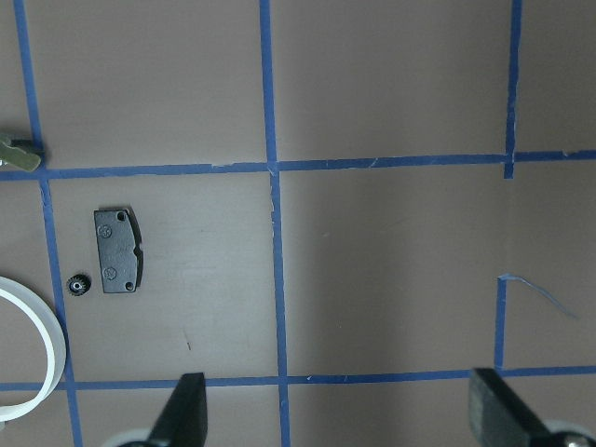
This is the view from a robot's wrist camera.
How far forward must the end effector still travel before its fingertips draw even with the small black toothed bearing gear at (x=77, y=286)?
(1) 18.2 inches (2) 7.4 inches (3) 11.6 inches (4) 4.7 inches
3
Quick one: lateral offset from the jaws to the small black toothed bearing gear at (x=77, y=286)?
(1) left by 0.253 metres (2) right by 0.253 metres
1
